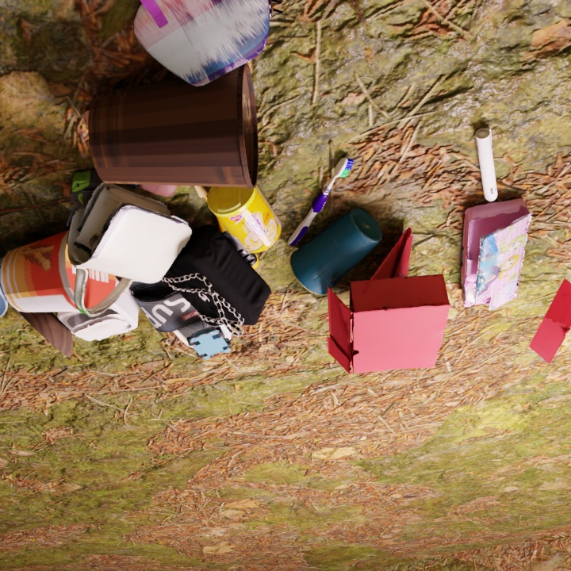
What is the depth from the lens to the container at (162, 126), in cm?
80.2
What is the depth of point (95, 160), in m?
0.885
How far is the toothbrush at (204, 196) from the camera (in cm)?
101.4
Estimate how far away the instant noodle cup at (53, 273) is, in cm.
102.9
